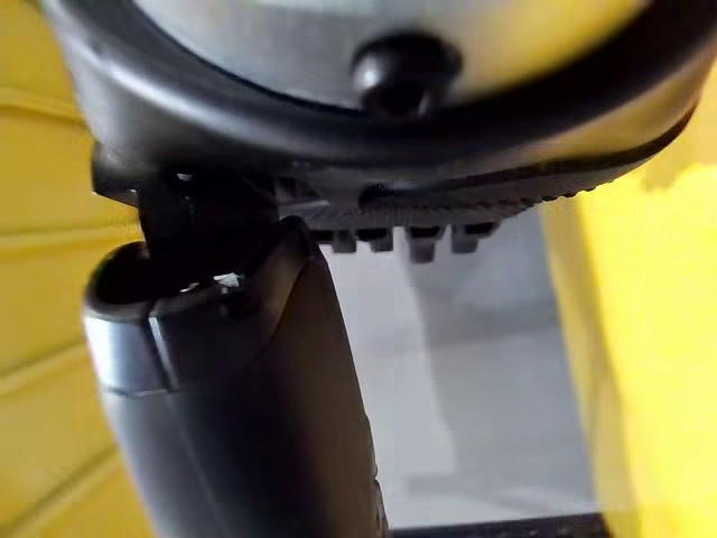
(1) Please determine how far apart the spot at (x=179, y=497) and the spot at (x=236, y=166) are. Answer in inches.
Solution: 2.6 in.
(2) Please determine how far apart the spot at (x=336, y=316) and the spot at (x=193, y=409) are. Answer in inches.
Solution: 1.5 in.
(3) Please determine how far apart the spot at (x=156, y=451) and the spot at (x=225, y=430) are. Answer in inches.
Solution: 0.6 in.
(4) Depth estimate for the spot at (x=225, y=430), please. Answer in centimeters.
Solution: 6.3 cm.
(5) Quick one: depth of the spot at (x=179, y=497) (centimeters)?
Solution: 6.7 cm.
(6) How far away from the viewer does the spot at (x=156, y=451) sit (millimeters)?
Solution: 64 mm.
